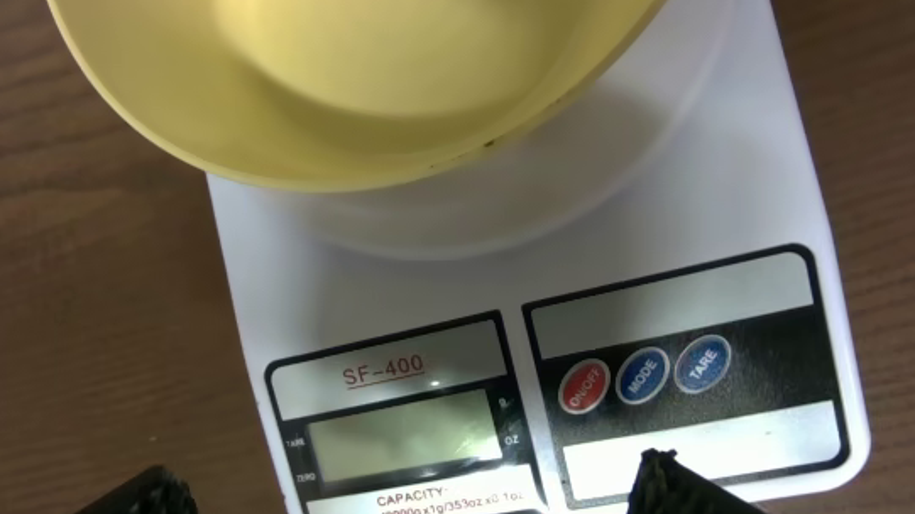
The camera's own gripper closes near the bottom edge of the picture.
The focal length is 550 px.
The white scale located at x=677, y=220 sideways from the fingers: how far in inches?
Answer: right: 2.6 inches
Suppose you drive the end effector forward by 1 inch. Would you still come up short of the white scale located at x=677, y=220? Yes or no?
Answer: yes
need the TCP aimed at the white scale located at x=677, y=220, camera frame up or down?
Answer: up
